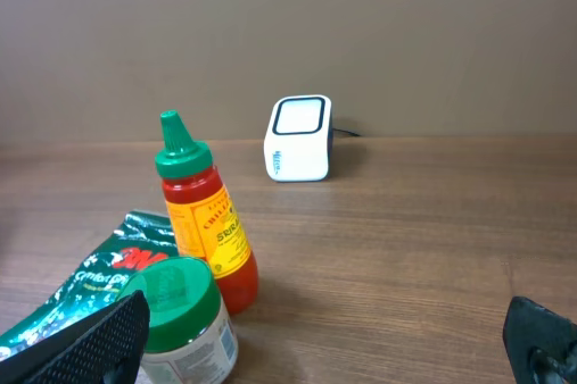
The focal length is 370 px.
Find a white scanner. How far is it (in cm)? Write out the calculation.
Pixel: (298, 139)
Endpoints: (265, 138), (331, 138)
Apparent size = 331 - 265 = 66 px
True size ≈ 9.4 cm
Depth = focal length · true size / apparent size = 370 · 9.4 / 66 = 52.7 cm
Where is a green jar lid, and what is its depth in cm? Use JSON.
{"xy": [176, 283], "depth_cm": 23.7}
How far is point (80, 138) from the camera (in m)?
0.771
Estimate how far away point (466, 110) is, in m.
0.580
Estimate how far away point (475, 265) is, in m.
0.349
